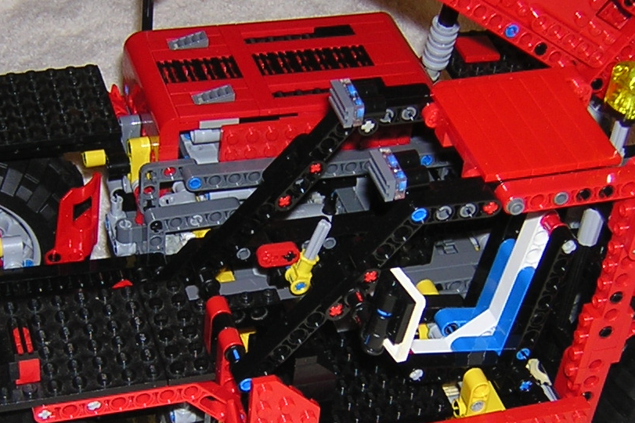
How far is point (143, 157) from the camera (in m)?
0.574
